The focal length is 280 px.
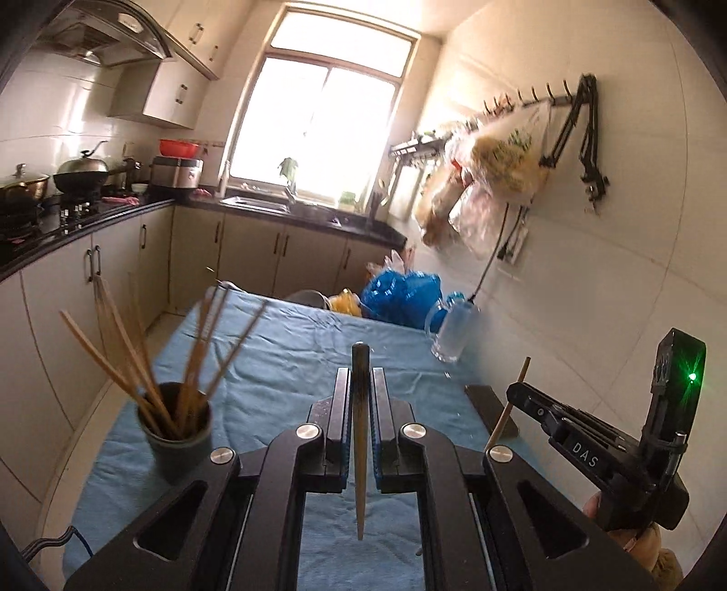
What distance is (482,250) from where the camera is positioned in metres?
0.844

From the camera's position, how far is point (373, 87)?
173.6 cm

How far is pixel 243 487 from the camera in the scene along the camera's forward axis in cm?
6.1

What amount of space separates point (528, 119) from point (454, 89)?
1.030 m

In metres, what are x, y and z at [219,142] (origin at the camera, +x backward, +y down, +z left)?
(-1.648, -1.213, 1.064)

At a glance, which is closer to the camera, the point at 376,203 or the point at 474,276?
the point at 474,276

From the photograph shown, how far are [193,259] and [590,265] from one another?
186.3 cm

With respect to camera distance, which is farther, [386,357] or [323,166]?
[323,166]

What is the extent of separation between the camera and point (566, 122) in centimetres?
49.2

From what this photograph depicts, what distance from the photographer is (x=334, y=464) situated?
70 millimetres

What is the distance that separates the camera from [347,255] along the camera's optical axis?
163.4 centimetres

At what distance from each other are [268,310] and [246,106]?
1.955 meters

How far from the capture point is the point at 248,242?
1.506 m

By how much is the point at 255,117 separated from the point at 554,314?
2.277 meters

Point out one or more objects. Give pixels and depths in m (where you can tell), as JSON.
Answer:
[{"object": "dark cup", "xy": [177, 432], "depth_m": 0.219}, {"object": "lighter chopstick", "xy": [500, 426]}, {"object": "dark-tipped chopstick", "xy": [360, 437], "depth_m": 0.111}, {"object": "blue cloth", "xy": [291, 364], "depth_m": 0.499}, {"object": "clear glass mug", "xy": [454, 332]}]

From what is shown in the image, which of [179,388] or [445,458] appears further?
[179,388]

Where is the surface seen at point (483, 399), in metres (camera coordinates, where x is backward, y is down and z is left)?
(-0.555, 0.213, -0.274)

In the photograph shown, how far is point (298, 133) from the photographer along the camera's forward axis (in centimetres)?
182.4
